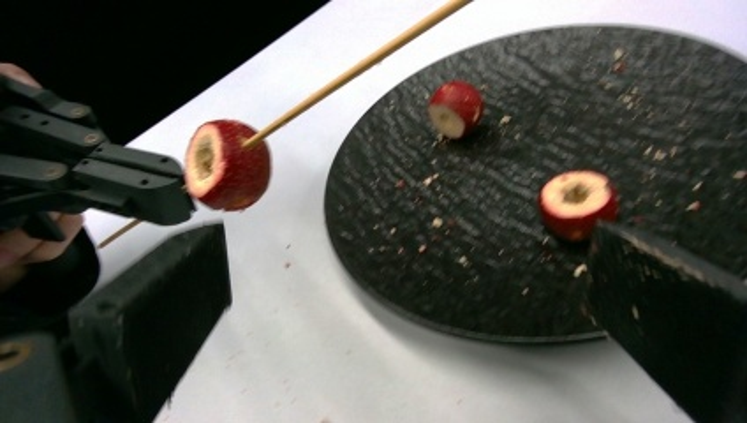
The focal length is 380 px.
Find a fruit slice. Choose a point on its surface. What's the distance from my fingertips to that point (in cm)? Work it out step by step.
Where the fingertips would meet: at (403, 233), depth ≈ 11.2 cm
Fruit slice: at (455, 103), depth ≈ 20.9 cm
Ahead = object depth - fingertip depth = 20.9 - 11.2 = 9.7 cm
Right of the fingertips ≈ 3.6 cm
Down from the fingertips ≈ -6.6 cm
Total distance = sqrt(ahead^2 + right^2 + down^2) = sqrt(9.7^2 + 3.6^2 + (-6.6)^2) = 12.3 cm
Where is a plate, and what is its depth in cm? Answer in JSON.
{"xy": [615, 101], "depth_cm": 19.7}
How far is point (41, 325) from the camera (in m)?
0.226
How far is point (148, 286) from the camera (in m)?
0.060
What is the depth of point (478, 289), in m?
0.156
